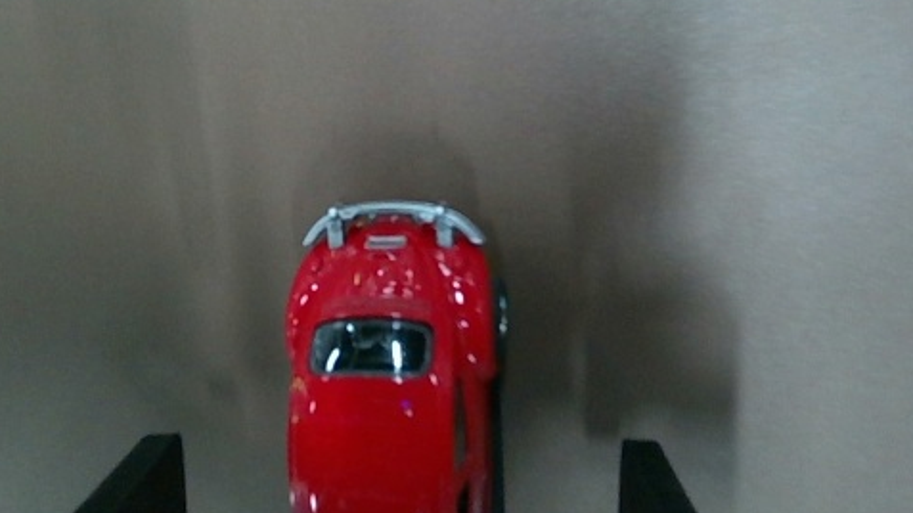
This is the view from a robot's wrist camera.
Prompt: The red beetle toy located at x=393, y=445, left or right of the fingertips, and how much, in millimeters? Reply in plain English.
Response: 1 millimeter to the left to line up with the red beetle toy located at x=393, y=445.

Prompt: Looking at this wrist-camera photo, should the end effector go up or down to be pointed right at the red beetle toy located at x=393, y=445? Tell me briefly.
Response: I'd say up.

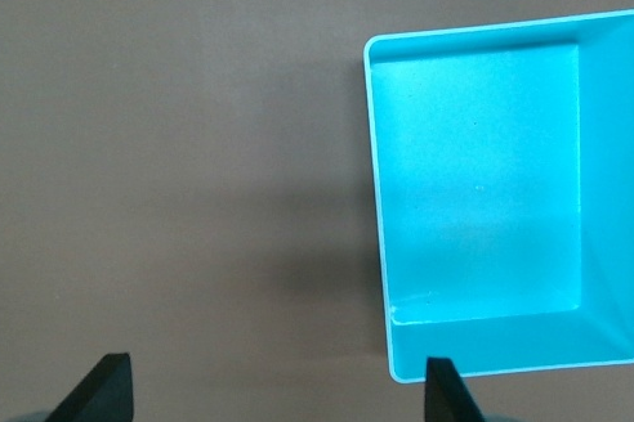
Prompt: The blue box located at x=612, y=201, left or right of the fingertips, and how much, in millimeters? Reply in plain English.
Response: 302 millimeters to the right to line up with the blue box.

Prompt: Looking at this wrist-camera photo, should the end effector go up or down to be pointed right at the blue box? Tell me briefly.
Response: I'd say up.

